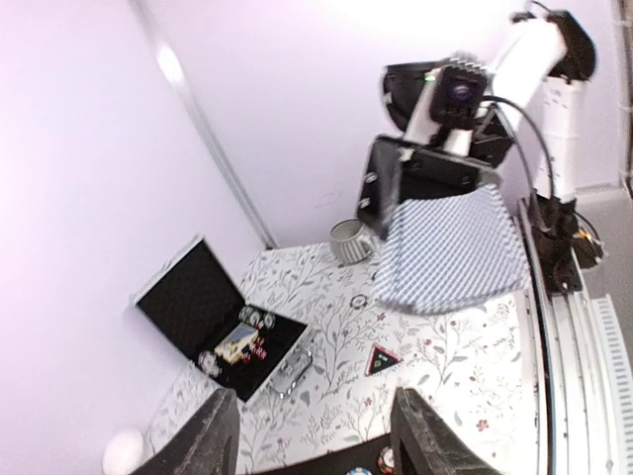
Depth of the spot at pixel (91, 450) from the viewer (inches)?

18.5 in

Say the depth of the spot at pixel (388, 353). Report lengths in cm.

54.8 cm

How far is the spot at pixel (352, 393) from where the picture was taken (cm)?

51.2 cm

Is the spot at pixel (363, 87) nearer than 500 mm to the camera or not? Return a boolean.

False

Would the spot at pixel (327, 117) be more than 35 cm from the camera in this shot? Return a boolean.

True

